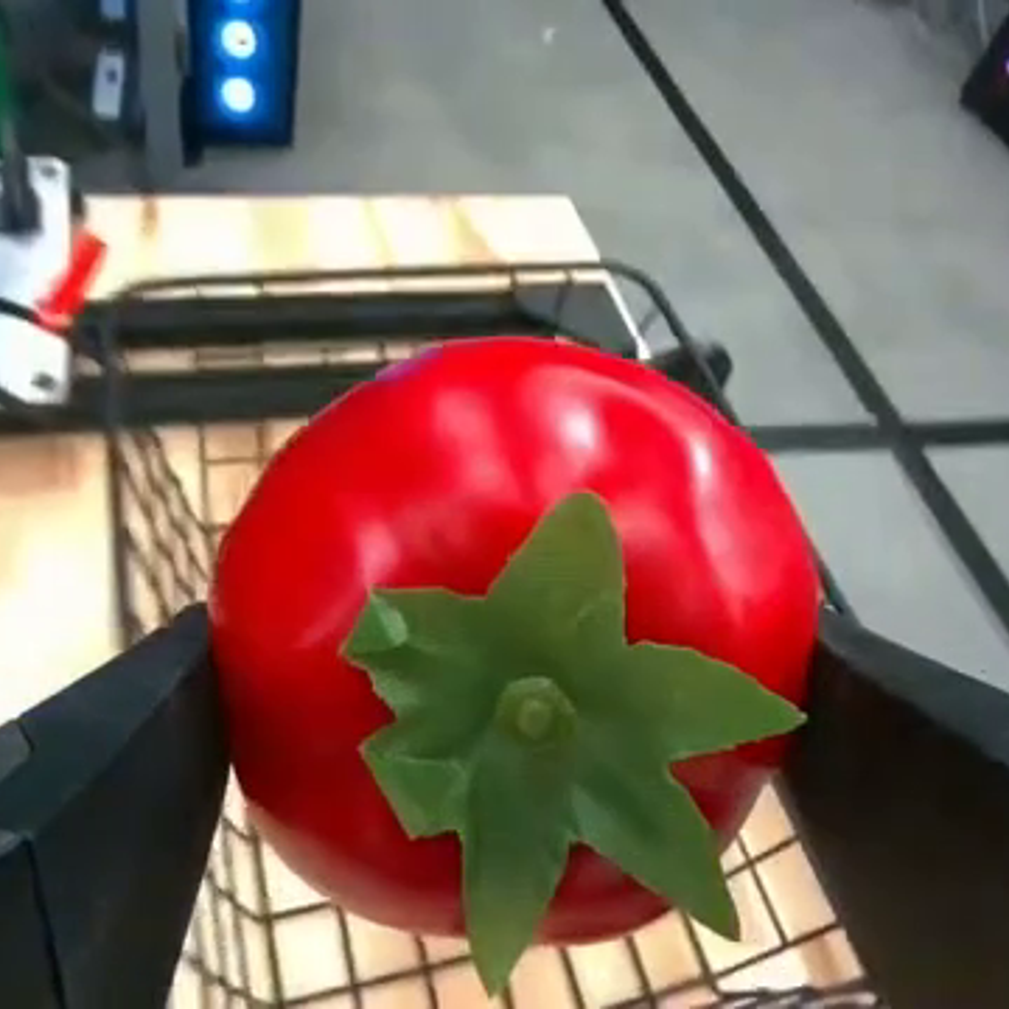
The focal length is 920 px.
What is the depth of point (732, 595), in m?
0.08
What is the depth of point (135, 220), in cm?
53.3
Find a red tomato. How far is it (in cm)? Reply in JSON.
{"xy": [407, 489], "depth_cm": 8.6}
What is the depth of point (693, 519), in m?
0.09
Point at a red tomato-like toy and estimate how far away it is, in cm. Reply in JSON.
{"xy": [514, 573], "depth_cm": 8.1}
